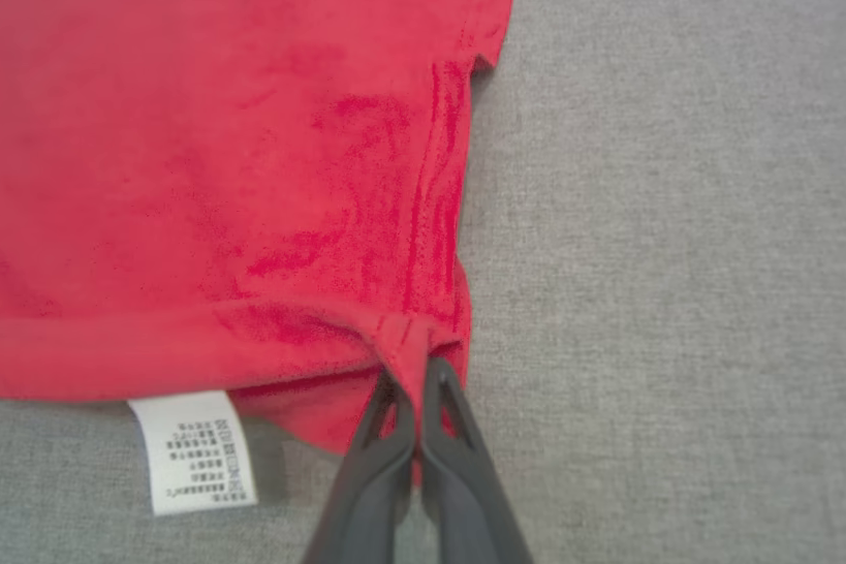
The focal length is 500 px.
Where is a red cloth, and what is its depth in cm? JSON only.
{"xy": [117, 171], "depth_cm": 19.1}
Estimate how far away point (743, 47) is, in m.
0.19
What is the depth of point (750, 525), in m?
0.13
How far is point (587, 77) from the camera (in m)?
0.19
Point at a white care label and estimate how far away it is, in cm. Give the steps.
Position in the image: (199, 461)
Edge pixels: (148, 460), (245, 442)
Size in the image = √((245 − 148)² + (460 − 442)²) = 99 px
Physical size ≈ 2.4 cm
Depth = focal length × physical size ÷ size in the image = 500 × 2.4 ÷ 99 = 12.1 cm
